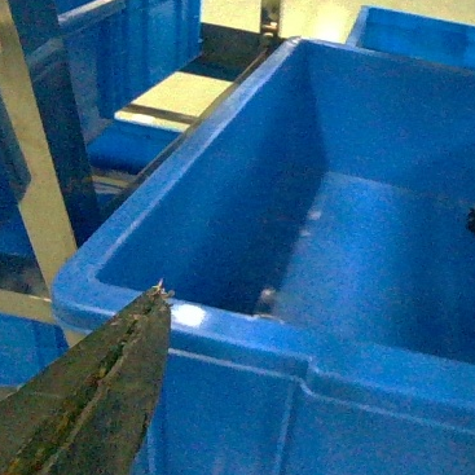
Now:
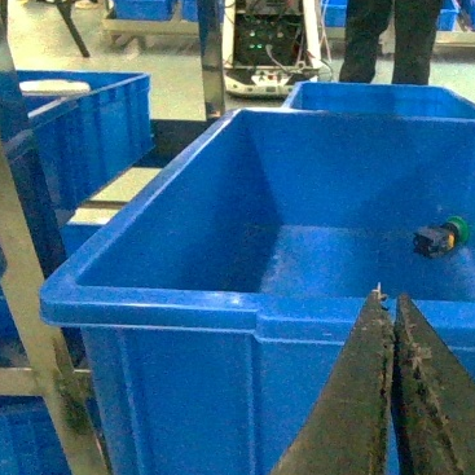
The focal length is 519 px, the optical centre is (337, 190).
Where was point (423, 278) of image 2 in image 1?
[472, 260]
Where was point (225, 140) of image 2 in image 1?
[281, 76]
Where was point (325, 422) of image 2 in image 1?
on the gripper
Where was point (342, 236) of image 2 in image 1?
[390, 195]
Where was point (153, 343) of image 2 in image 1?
[179, 362]
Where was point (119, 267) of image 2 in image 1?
[150, 243]
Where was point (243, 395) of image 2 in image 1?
[275, 430]
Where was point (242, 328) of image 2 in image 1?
[288, 373]
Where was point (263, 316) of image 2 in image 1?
[316, 368]
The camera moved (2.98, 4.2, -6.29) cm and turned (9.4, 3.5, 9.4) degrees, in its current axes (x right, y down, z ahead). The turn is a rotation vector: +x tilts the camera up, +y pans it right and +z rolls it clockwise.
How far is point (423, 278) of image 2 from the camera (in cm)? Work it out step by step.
In image 1: (472, 260)
Lens distortion: small
Without the rotation = (472, 260) rotated by (-9.4, -3.5, -9.4) degrees = (459, 326)
Parallax in y = 326 - 278 = 48 px
Pixels from centre = 326 - 190 = 136 px
Depth = (focal length · move down - pixels from centre · move ahead) / parallax = (519 · 4.2 - 136 · (-6.29)) / 48 = (2179.8 - (-855.44)) / 48 = 3035.24 / 48 = 63.2 cm
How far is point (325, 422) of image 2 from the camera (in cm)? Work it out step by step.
In image 1: it moves with the camera, so can't triangulate
Depth ≈ 6.7 cm
